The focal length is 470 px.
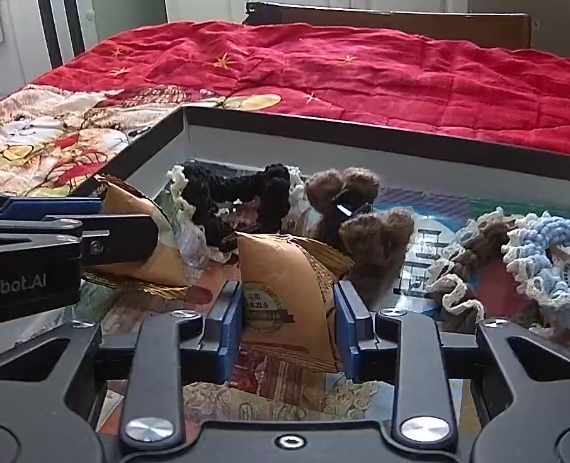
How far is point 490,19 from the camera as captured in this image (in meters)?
0.583

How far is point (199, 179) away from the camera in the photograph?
0.214 m

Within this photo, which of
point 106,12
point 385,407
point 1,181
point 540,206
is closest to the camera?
point 385,407

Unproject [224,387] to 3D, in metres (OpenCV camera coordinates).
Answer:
(-0.023, 0.061, 0.173)

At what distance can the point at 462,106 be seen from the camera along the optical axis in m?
0.359

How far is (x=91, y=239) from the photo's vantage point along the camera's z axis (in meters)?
0.156

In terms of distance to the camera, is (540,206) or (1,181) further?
(1,181)

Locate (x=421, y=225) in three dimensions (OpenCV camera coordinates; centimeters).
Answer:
(7.1, -0.2, 23.8)

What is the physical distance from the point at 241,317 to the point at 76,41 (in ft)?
6.303

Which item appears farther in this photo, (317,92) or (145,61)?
(145,61)

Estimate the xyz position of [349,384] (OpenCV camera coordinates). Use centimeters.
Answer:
(2.4, 5.8, 17.1)

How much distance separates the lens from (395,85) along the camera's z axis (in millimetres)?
398

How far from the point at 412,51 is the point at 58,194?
0.371 metres

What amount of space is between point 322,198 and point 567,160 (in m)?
0.145

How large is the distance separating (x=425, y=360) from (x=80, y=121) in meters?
0.396

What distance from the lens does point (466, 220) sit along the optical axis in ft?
0.780

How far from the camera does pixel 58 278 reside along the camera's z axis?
0.397 ft

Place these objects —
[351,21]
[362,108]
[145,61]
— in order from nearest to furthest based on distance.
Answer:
[362,108] → [145,61] → [351,21]

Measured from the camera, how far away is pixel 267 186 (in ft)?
0.767

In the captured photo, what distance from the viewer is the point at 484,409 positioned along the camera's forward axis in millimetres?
78

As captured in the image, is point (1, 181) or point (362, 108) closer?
point (1, 181)

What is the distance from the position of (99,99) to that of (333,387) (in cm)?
37.1

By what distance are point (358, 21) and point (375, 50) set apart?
0.899 ft
